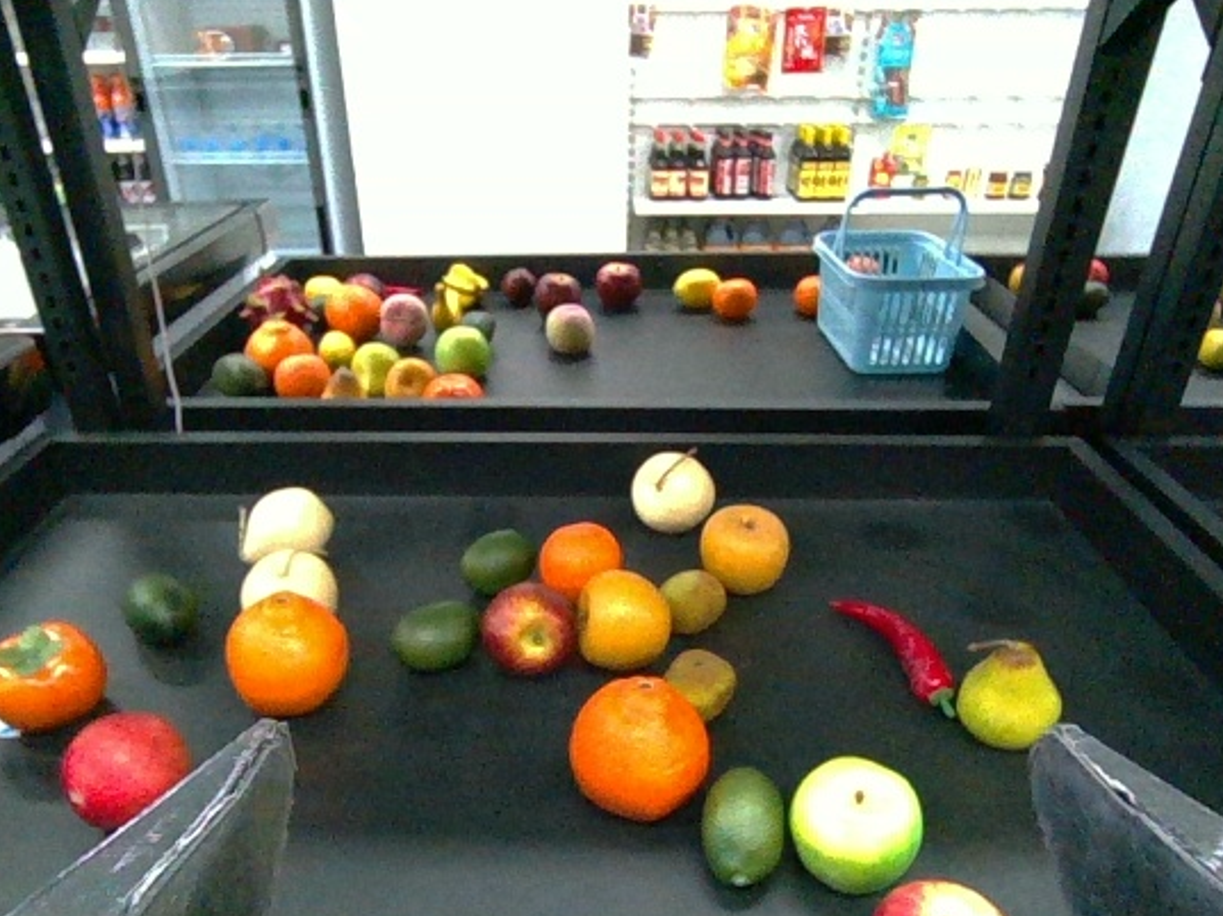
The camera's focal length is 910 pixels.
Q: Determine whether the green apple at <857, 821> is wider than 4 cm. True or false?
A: True
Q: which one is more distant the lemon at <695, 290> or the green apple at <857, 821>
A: The lemon
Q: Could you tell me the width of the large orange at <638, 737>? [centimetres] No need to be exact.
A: 10 cm
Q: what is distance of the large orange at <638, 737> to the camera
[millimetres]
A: 617 mm
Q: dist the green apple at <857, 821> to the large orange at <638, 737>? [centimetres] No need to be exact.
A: 15 cm
